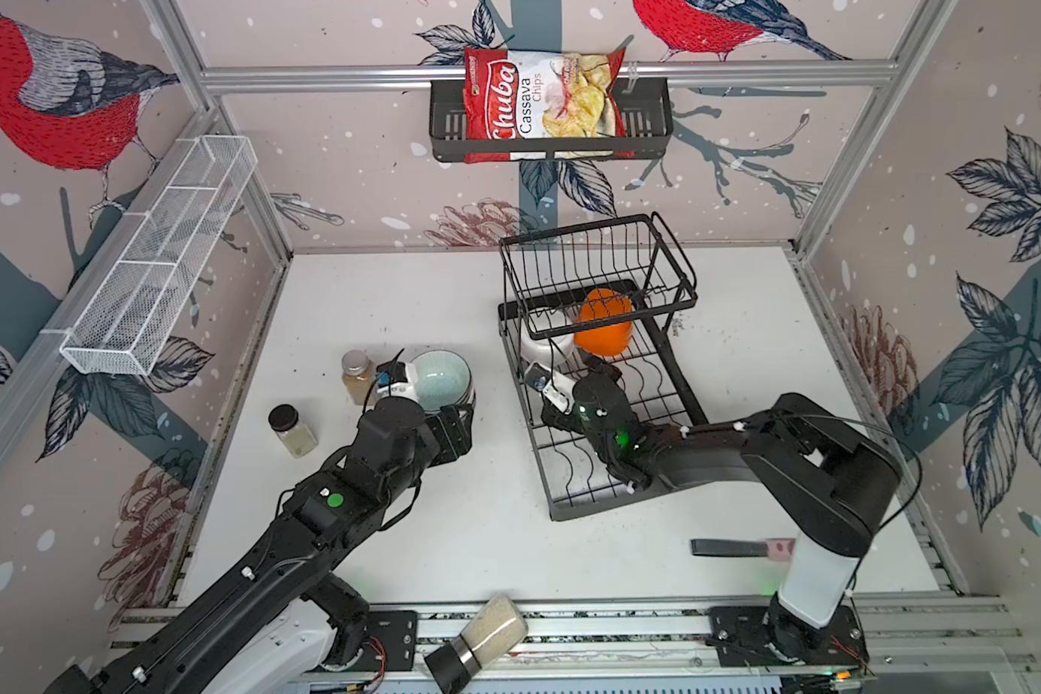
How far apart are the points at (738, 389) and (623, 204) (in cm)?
45.7
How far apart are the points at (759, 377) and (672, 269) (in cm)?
31.1
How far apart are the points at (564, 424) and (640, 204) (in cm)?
57.2
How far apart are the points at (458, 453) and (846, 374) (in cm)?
78.8
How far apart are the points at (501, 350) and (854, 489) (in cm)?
65.0
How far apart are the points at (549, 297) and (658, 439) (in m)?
0.457
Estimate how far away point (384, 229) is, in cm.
123.9
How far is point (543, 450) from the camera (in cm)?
91.2
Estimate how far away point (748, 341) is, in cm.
107.3
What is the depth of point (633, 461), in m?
0.697
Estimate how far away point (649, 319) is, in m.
1.031
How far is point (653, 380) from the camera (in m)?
1.014
